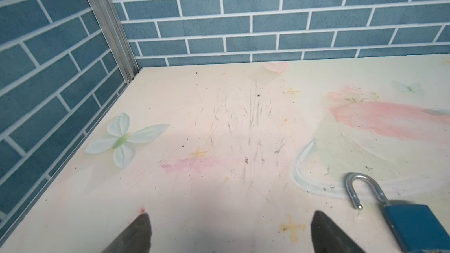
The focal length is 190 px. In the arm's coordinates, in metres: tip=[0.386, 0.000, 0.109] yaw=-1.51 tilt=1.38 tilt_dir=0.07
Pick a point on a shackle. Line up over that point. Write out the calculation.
Shackle: pixel (352, 176)
Going straight down, the gripper lands: below the picture
Gap right in the picture: about 0.138 m
Gap up in the picture: about 0.083 m
Picture right, in the arm's axes = (cos(yaw), sin(yaw)) = (cos(-1.51), sin(-1.51)) = (0.061, -0.998)
Picture up, in the arm's axes = (-sin(yaw), cos(yaw)) = (0.998, 0.061)
Move = gap right * picture right + gap up * picture up = 0.138 * (0.061, -0.998) + 0.083 * (0.998, 0.061) = (0.091, -0.133) m
Target = tip + move = (0.386, 0.000) + (0.091, -0.133) = (0.477, -0.133) m
Length of the move = sqrt(0.091^2 + (-0.133)^2) = 0.161 m
Already lined up (within 0.02 m)? 0.161 >= 0.02, so no
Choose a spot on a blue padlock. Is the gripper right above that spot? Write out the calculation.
Blue padlock: pixel (422, 236)
Going straight down, the gripper lands: below the picture
Gap right in the picture: about 0.165 m
Gap up in the picture: about 0.021 m
Picture right, in the arm's axes = (cos(yaw), sin(yaw)) = (cos(-1.51), sin(-1.51)) = (0.061, -0.998)
Picture up, in the arm's axes = (-sin(yaw), cos(yaw)) = (0.998, 0.061)
Move = gap right * picture right + gap up * picture up = 0.165 * (0.061, -0.998) + 0.021 * (0.998, 0.061) = (0.031, -0.163) m
Target = tip + move = (0.386, 0.000) + (0.031, -0.163) = (0.417, -0.163) m
Length of the move = sqrt(0.031^2 + (-0.163)^2) = 0.166 m
Lined up (within 0.02 m)? 0.166 >= 0.02, so no
